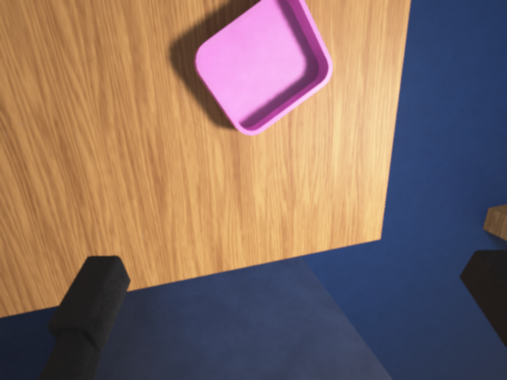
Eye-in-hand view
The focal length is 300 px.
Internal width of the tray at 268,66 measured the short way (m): 0.096
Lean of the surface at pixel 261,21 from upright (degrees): 90
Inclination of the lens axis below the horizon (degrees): 64
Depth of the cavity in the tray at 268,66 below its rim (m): 0.023
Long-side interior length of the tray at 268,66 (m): 0.118
